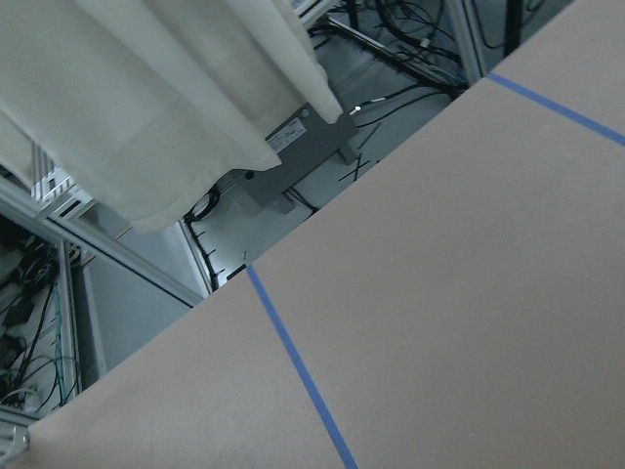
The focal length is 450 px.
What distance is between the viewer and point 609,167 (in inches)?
17.26

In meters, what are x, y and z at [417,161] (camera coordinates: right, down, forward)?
(0.129, -0.092, 0.556)

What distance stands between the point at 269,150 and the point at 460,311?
0.768 m

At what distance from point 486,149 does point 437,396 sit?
0.281 meters

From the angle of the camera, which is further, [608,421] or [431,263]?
[431,263]

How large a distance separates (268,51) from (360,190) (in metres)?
0.530

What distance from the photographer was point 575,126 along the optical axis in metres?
0.480

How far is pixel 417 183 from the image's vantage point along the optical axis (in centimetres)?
54.0

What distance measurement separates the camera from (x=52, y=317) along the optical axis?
2.013m

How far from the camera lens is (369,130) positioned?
5.713ft

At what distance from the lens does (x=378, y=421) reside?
0.415 metres

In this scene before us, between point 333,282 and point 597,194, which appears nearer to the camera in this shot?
point 597,194

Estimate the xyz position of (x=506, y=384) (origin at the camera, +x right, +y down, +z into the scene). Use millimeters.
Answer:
(164, 125, 382)

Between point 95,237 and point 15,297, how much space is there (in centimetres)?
142.8

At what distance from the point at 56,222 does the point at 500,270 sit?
1005mm

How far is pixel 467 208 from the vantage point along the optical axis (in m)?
0.489

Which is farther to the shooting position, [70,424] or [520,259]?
[70,424]

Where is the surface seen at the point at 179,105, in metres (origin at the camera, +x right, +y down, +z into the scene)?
(-0.301, -0.296, 1.022)

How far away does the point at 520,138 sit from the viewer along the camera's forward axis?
504 millimetres

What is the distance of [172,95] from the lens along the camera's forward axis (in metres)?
1.002

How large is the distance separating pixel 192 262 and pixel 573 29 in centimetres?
151.0

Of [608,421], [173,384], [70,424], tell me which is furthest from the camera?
[70,424]

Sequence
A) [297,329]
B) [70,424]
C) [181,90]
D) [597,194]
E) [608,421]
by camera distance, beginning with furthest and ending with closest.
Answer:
[181,90]
[70,424]
[297,329]
[597,194]
[608,421]
